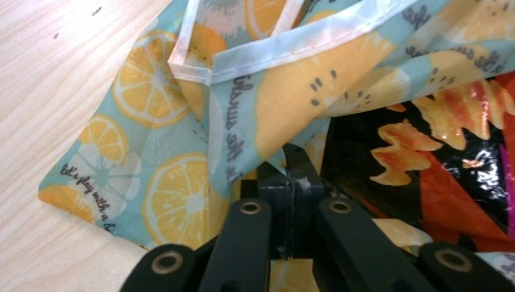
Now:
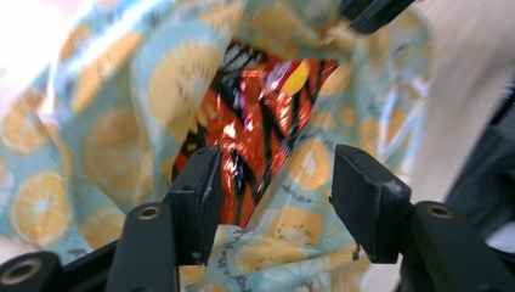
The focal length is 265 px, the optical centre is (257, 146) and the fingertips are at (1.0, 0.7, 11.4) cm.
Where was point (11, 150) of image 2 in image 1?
[132, 119]
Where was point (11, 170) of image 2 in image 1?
[135, 151]
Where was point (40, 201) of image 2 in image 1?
[191, 195]
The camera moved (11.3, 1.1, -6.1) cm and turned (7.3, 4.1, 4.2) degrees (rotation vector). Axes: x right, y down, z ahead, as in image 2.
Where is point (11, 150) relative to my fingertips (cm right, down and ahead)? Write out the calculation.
In image 1: (132, 119)
Lens distortion: small
Corrected for the turn = (132, 119) rotated by (-7.3, -4.1, -4.2) degrees = (108, 163)
Shift in x = 108 - 11 = 97 px
Pixels from centre = 108 - 257 = -149 px
Depth = (focal length * move right - pixels from centre * move ahead) / shift = (265 * 11.3 - (-149) * (-6.1)) / 97 = (2994.5 - 908.9) / 97 = 2085.6 / 97 = 21.5 cm
Right of the camera ≈ -20.2 cm
Down from the camera ≈ 0.3 cm
From the fingertips = (right, down, depth) - fingertips = (-20.2, 0.3, 21.5) - (1.0, 0.7, 11.4) = (-21.2, -0.4, 10.1) cm
Between the fingers? no
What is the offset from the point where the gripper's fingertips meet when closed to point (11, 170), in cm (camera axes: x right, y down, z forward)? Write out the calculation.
In image 1: (135, 151)
Lens distortion: small
Corrected for the turn = (135, 151) rotated by (-7.3, -4.1, -4.2) degrees = (111, 196)
Shift in x = 111 - 11 = 100 px
Pixels from centre = 111 - 257 = -146 px
Depth = (focal length * move right - pixels from centre * move ahead) / shift = (265 * 11.3 - (-146) * (-6.1)) / 100 = (2994.5 - 890.6) / 100 = 2103.9 / 100 = 21.0 cm
Right of the camera ≈ -19.7 cm
Down from the camera ≈ 2.0 cm
From the fingertips = (right, down, depth) - fingertips = (-19.7, 2.0, 21.0) - (1.0, 0.7, 11.4) = (-20.7, 1.3, 9.6) cm
Between the fingers? no
